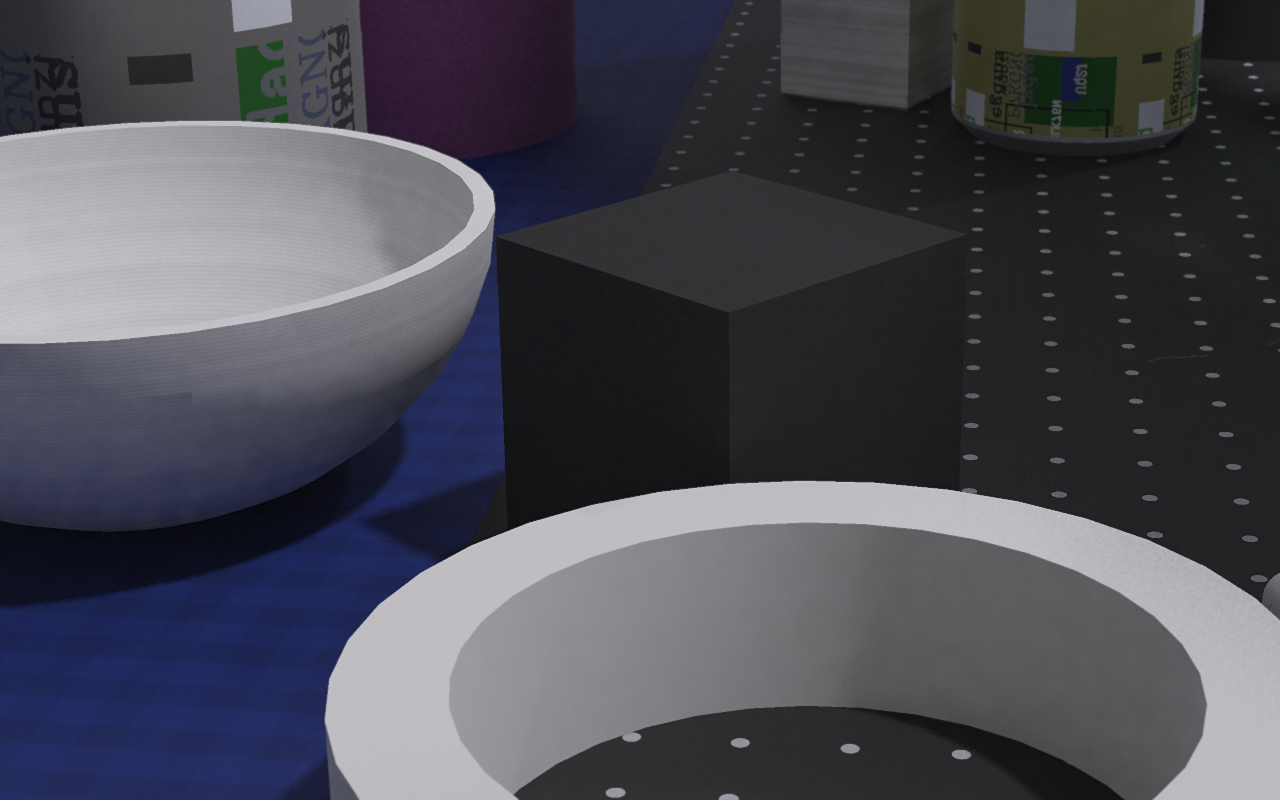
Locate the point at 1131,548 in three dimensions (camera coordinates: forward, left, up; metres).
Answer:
(0.273, -0.055, -0.017)

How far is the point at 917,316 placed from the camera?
1.033ft

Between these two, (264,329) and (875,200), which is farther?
(875,200)

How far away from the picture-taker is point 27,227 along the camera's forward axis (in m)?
0.394

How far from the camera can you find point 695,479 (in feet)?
0.993

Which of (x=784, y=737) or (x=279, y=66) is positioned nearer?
(x=784, y=737)

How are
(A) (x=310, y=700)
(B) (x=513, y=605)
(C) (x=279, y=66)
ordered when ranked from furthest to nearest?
1. (C) (x=279, y=66)
2. (A) (x=310, y=700)
3. (B) (x=513, y=605)

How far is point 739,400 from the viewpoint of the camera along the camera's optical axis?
0.295 meters

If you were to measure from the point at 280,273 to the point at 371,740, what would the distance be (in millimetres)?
173

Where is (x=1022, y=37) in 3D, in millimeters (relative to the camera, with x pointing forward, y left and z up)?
(505, -80, 76)

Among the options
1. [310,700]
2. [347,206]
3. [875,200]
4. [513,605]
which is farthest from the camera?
[875,200]

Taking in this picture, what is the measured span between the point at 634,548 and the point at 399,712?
0.149ft

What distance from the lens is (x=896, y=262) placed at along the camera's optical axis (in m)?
0.309

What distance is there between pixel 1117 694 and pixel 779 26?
39.3 centimetres

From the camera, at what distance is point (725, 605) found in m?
0.284

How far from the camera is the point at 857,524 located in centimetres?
28.0

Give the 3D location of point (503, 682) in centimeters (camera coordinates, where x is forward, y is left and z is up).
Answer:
(26.5, 1.5, -3.1)

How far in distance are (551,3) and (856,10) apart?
0.072 metres

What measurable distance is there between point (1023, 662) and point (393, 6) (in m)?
0.274

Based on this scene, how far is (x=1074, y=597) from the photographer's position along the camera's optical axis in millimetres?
269

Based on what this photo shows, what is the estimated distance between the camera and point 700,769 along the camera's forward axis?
0.276 metres

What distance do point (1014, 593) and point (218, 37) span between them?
0.202m
